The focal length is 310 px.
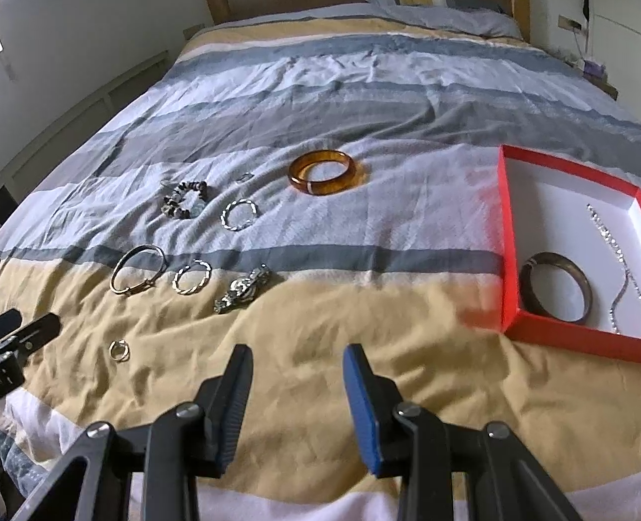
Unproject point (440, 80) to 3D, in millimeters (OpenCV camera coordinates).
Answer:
(254, -373, 521)

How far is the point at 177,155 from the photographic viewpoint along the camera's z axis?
43.2cm

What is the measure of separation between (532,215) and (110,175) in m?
0.640

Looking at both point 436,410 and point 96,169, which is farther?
point 96,169

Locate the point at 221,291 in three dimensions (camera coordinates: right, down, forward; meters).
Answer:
(-0.084, 0.027, 0.250)

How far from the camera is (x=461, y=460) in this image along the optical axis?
0.063 meters

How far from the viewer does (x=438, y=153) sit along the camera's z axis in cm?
33.5

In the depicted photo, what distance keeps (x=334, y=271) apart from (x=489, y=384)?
145 mm

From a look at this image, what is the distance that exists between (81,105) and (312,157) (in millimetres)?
1561

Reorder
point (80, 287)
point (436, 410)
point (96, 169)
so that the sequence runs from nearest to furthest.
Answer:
1. point (436, 410)
2. point (80, 287)
3. point (96, 169)

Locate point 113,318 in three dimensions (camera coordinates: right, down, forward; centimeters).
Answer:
(-19.5, 5.4, 23.8)

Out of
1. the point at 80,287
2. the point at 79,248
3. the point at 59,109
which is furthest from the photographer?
the point at 59,109

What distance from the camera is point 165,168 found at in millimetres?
409

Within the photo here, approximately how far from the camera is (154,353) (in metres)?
0.207

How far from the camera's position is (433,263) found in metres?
0.234

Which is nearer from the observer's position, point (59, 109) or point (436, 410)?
point (436, 410)

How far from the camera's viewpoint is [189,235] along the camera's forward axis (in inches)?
11.89

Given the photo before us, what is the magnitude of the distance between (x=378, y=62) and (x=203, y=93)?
0.452m

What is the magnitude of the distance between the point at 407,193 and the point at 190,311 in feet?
0.760

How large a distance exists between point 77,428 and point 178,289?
0.545 ft

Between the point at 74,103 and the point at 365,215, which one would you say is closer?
the point at 365,215

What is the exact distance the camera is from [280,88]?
1.858 ft

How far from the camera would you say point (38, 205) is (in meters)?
0.462
